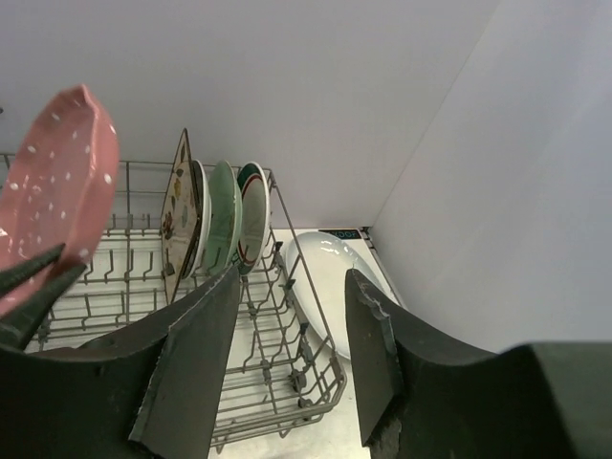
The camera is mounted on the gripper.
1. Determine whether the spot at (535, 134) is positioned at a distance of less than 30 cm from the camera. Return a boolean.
false
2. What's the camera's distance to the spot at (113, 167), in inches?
10.6 in
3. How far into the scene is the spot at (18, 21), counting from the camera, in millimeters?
457 mm
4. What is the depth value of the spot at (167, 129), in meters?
0.619 m
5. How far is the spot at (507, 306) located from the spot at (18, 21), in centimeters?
81.1 cm
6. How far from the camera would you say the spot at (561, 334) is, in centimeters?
55.1 cm
